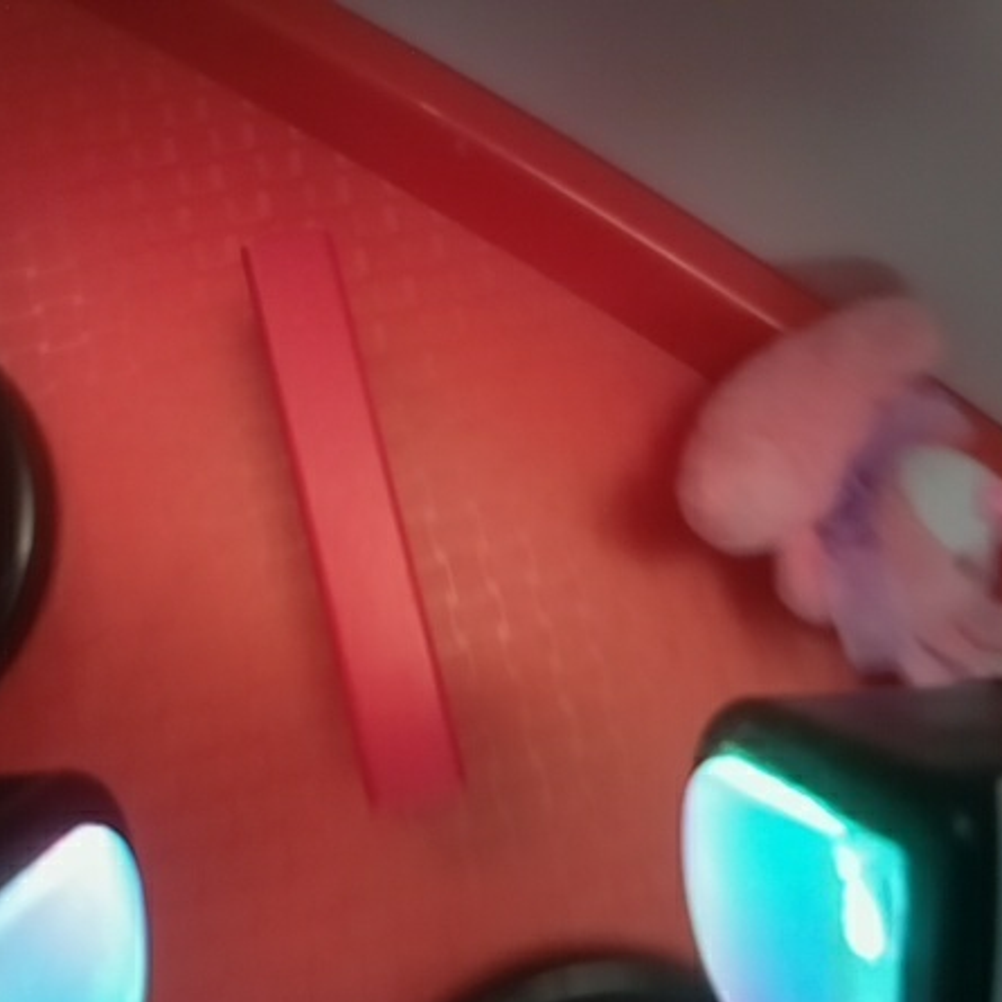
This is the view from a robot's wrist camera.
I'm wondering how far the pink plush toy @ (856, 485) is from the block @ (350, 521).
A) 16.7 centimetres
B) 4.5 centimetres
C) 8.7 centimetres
C) 8.7 centimetres
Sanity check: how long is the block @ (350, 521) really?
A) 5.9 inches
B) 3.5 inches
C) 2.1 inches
B) 3.5 inches
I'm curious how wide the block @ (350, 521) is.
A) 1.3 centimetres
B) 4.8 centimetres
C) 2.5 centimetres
A) 1.3 centimetres
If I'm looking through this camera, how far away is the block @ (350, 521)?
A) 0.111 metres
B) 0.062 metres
A) 0.111 metres
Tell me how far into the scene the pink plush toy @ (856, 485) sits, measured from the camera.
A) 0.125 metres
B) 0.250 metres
A) 0.125 metres
